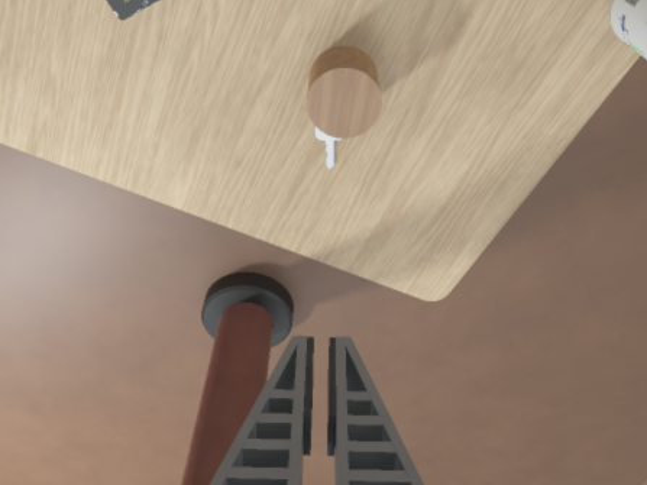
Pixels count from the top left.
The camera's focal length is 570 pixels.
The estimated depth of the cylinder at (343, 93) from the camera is 0.39 m.
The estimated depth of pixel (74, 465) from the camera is 0.76 m.
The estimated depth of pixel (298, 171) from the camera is 0.48 m.
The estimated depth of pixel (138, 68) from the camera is 0.43 m.
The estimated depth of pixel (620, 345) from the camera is 0.60 m.
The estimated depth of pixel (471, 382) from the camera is 0.64 m.
